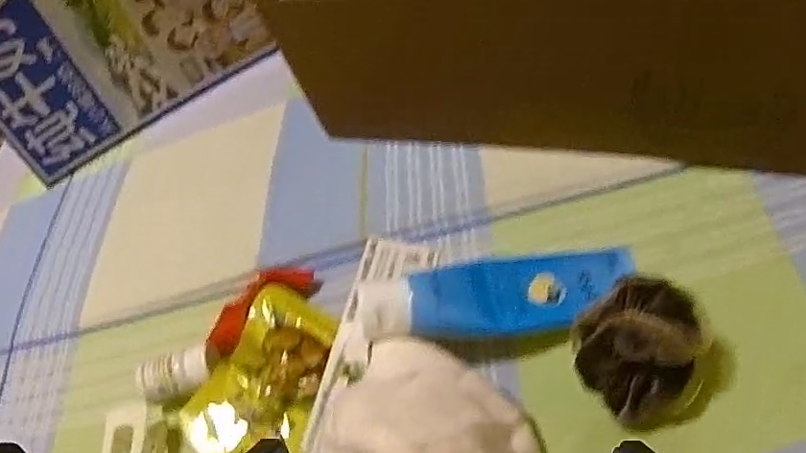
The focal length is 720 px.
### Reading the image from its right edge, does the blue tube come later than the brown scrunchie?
Yes

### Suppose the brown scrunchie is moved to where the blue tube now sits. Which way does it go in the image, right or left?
Left

